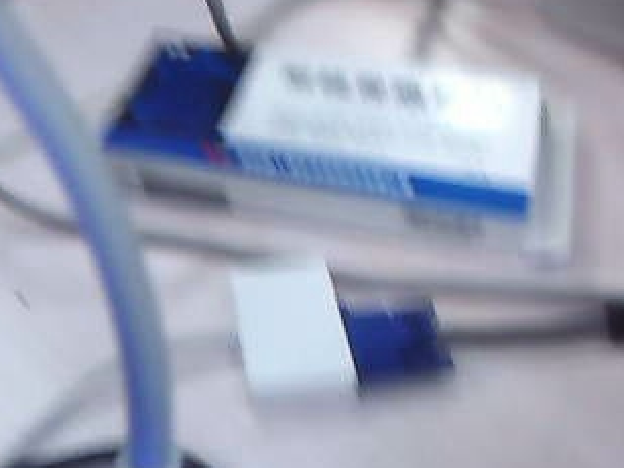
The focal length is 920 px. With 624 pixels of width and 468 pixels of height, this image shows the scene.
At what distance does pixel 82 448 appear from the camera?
0.319 m

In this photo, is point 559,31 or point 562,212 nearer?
point 562,212

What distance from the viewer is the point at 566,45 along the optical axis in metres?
0.526

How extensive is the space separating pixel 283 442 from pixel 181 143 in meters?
0.151

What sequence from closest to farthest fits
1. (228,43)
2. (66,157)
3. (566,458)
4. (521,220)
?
1. (66,157)
2. (566,458)
3. (521,220)
4. (228,43)

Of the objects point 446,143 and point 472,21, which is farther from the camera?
point 472,21

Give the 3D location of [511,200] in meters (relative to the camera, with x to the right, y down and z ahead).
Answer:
(0.081, -0.013, 0.396)

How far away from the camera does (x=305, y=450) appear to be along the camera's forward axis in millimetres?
326

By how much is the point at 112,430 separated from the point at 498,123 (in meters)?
0.224

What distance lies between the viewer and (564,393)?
35.3cm

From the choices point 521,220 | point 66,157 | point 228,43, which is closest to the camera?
point 66,157

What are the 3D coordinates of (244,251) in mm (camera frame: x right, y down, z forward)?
(-28, 7, 394)

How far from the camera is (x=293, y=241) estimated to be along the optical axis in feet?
1.322

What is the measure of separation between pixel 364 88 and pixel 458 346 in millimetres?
143

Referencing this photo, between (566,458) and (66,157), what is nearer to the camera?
(66,157)

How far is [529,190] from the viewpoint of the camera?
0.401m

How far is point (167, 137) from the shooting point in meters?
0.415

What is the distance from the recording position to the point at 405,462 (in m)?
0.325

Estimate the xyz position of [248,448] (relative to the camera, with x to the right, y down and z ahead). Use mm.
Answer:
(-22, 76, 324)

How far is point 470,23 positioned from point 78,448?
33.8 centimetres

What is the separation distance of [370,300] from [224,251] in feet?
0.215

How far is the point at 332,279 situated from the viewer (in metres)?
0.384

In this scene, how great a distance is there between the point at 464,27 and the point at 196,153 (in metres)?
0.199
